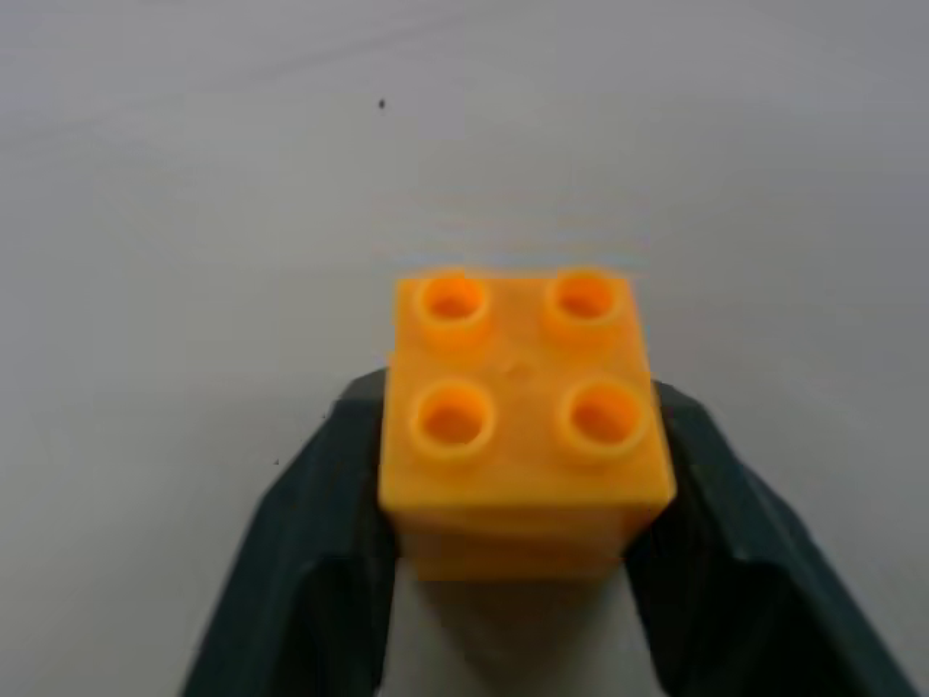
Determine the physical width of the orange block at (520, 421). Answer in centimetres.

Roughly 3.3 cm.

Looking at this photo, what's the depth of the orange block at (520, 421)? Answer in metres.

The orange block at (520, 421) sits about 0.068 m away.

